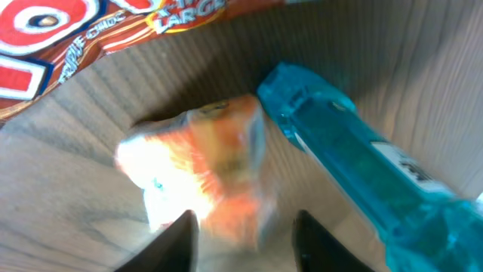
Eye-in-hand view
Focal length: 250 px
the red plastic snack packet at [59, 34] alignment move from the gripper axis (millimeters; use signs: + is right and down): -56, -67
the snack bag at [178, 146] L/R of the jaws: left
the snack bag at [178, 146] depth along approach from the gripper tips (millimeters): 26
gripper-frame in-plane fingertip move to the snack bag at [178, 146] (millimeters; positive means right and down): -28, -20
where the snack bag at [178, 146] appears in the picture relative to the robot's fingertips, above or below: above
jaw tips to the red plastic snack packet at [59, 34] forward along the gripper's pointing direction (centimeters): 1.1
